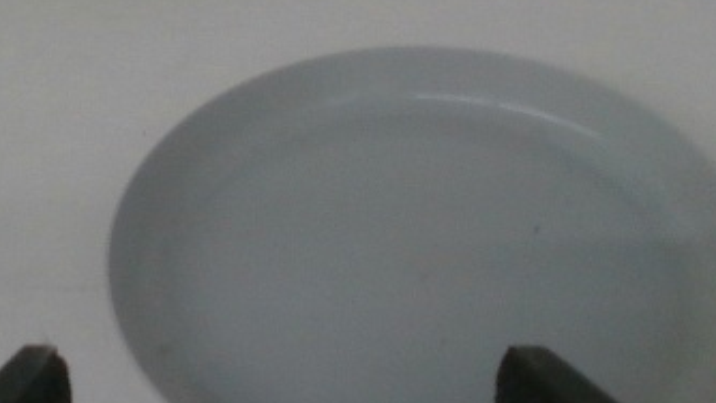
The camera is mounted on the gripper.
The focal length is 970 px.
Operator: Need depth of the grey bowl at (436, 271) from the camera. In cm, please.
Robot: 29.7 cm
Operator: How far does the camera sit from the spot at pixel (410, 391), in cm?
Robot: 26.6 cm
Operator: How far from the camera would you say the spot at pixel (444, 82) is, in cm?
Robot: 35.0 cm
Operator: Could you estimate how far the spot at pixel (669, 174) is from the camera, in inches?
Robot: 12.5 in
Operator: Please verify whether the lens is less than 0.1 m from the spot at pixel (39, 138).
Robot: no
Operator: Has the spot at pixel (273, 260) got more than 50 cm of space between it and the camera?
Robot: no
